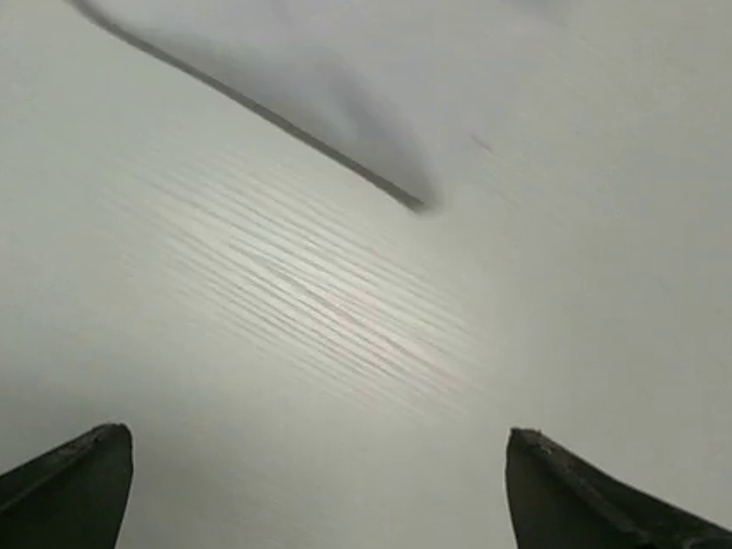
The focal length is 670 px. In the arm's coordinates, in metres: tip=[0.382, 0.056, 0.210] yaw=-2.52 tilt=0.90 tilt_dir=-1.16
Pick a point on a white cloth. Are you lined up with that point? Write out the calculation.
White cloth: pixel (389, 52)
Going straight down, the gripper lands at: (233, 393)
Gap right in the image ≈ 0.078 m
Gap up in the image ≈ 0.176 m
Image right, in the arm's axes = (cos(yaw), sin(yaw)) = (cos(-2.52), sin(-2.52)) = (-0.813, -0.582)
Image up, in the arm's axes = (-sin(yaw), cos(yaw)) = (0.582, -0.813)
Move = gap right · image right + gap up · image up = 0.078 · (-0.813, -0.582) + 0.176 · (0.582, -0.813) = (0.039, -0.188) m
Target = tip + move = (0.382, 0.056) + (0.039, -0.188) = (0.421, -0.132) m
Length of the move = √(0.039² + (-0.188)²) = 0.192 m
Lined up (within 0.02 m)? 0.192 ≥ 0.02, so no
